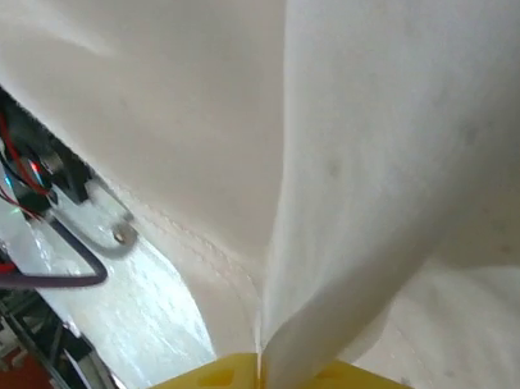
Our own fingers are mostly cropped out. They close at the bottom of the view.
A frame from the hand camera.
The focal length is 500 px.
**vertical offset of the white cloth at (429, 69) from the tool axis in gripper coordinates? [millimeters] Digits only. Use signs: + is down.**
-55

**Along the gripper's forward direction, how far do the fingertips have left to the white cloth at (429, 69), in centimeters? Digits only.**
1.0

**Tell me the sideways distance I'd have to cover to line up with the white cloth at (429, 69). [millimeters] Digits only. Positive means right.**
25

